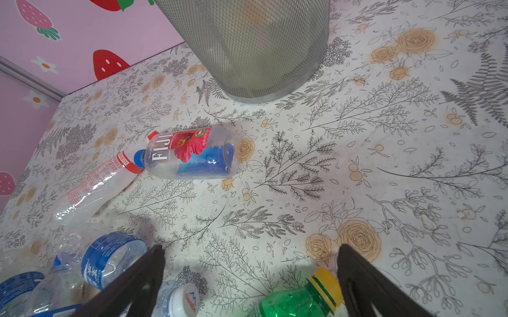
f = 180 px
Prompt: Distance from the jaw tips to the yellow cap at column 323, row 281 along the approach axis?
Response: 3.6 cm

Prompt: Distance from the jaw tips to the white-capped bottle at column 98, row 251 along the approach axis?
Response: 8.9 cm

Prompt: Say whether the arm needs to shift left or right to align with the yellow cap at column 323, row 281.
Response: right

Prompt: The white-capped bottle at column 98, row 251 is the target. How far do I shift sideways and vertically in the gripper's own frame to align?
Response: left: 19.9 cm / down: 11.8 cm

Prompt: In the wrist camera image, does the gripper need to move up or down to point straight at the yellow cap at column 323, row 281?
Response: down

